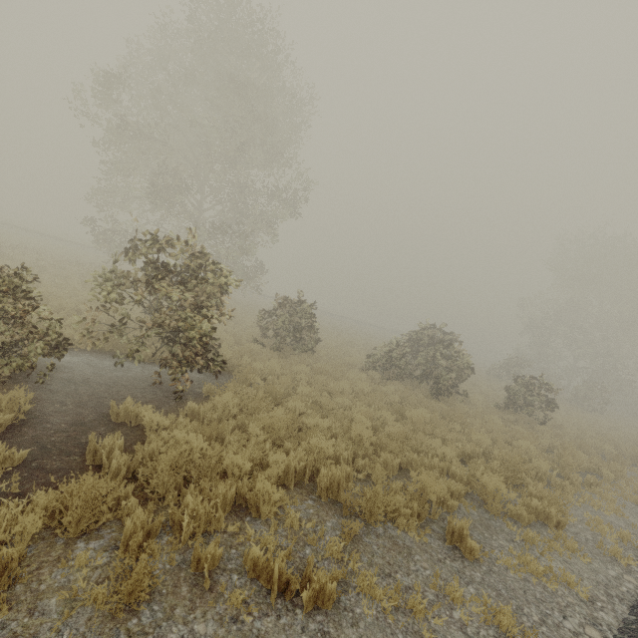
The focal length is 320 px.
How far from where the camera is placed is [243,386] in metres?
8.49

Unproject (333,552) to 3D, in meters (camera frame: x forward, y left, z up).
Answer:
(4.00, -0.18, -2.93)

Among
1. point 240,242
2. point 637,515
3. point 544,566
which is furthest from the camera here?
point 240,242

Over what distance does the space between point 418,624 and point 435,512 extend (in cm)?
218

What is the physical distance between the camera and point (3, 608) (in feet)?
8.20

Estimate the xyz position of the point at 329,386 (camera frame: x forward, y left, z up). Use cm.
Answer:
(1104, -36, -233)

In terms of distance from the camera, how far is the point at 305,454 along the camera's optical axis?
6.07 metres

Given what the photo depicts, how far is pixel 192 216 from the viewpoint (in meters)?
23.4

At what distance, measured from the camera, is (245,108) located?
17375mm

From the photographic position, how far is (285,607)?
321 centimetres

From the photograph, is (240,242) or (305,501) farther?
(240,242)

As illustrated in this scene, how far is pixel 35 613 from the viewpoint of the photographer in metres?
2.55

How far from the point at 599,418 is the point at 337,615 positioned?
31618 mm

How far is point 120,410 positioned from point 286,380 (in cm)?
452

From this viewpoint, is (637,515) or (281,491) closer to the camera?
(281,491)

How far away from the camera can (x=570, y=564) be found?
17.6ft

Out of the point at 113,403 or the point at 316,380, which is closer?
the point at 113,403

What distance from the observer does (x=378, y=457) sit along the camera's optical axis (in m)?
7.41

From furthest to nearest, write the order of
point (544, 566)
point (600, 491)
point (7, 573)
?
point (600, 491), point (544, 566), point (7, 573)

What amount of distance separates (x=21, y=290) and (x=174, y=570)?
217 inches
